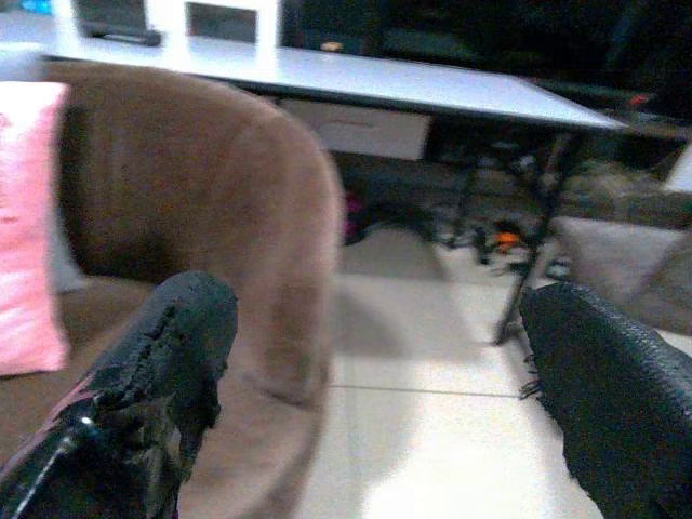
From the camera, how far is the point at 298,456?
1) 44.6 inches
2) 82.0 inches
3) 24.2 inches
3)
Depth ordering question: the point at 305,348 in front of the point at 607,407 relative to the camera?
1) Yes
2) No
2)
Does the point at 281,118 appear deeper in the image than the point at 646,351?
1) Yes
2) No
1)
